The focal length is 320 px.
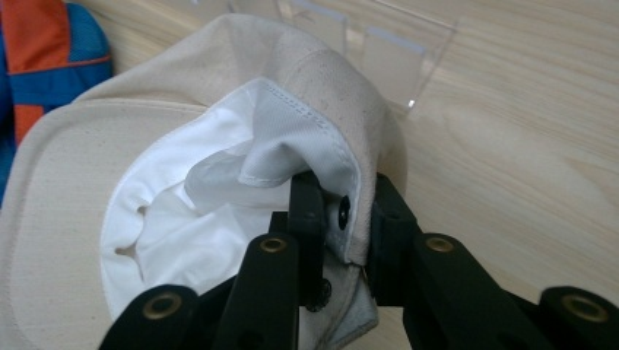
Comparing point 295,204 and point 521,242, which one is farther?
point 521,242

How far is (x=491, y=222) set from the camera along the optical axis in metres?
0.170

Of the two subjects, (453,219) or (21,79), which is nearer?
(453,219)

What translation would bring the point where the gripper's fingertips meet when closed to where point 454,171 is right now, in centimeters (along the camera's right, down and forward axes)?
(7.4, -1.1, 6.6)

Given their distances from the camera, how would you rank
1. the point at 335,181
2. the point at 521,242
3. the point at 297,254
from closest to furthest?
1. the point at 297,254
2. the point at 335,181
3. the point at 521,242

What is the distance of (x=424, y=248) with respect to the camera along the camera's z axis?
0.072 m

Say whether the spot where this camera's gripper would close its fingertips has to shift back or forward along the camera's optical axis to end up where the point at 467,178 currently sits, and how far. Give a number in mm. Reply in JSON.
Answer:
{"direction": "forward", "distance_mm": 64}

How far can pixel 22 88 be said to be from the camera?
202 millimetres

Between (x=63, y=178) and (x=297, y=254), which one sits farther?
(x=63, y=178)

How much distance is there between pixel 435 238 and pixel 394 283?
0.015 metres

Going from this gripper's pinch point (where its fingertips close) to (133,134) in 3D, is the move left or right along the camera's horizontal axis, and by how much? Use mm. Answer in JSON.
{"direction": "left", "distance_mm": 123}

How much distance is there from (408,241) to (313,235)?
0.076 ft

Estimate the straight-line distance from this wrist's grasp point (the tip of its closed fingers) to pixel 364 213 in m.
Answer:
0.026

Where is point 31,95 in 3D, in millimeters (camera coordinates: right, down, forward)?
(-179, -52, 203)

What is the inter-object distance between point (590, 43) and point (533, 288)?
0.139 metres

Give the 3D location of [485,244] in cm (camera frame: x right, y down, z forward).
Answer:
(9.5, 3.7, 16.9)

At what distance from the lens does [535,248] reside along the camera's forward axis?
16.4 centimetres

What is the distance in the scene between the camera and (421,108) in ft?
0.616

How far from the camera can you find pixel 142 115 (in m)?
0.203

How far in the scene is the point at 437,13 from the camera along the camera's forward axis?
194 millimetres

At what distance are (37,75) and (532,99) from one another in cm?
30.3

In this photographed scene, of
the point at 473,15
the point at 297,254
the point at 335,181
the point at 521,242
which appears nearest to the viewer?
the point at 297,254

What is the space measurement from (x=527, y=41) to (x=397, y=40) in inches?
2.88

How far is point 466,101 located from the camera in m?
0.183

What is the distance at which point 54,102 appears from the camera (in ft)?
0.682

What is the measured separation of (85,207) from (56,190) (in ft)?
0.071

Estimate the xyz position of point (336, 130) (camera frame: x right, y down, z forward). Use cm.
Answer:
(0.8, -1.3, 8.9)
